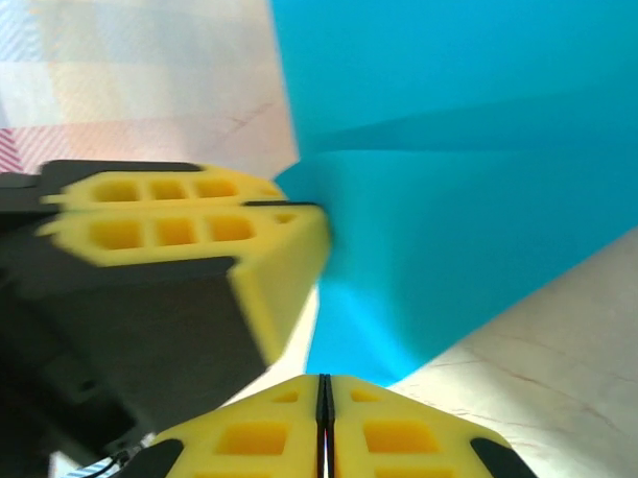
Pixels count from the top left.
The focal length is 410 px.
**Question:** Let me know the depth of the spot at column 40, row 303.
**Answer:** roughly 67 millimeters

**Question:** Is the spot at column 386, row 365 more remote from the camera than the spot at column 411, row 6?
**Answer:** yep

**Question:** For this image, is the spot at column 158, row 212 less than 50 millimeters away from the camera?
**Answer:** nope

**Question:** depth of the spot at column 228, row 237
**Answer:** roughly 98 millimeters

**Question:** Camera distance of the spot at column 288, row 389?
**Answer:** roughly 80 millimeters

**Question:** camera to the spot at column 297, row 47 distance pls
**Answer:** roughly 110 millimeters

